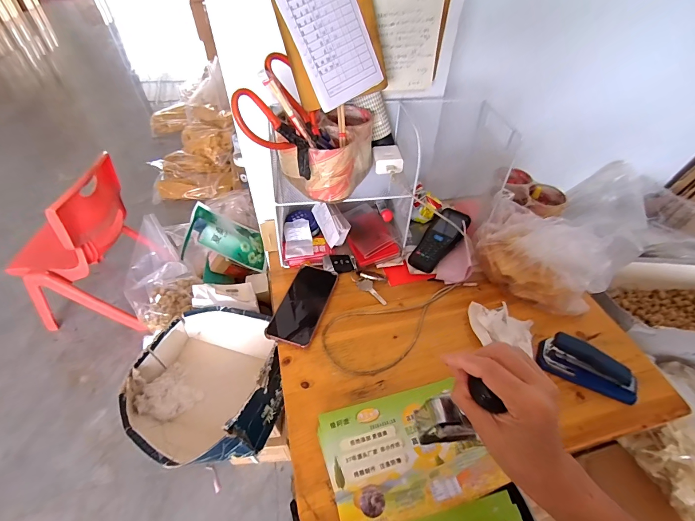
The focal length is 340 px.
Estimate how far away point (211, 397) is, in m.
0.67
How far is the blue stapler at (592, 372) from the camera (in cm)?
50.6
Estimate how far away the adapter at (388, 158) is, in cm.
62.6
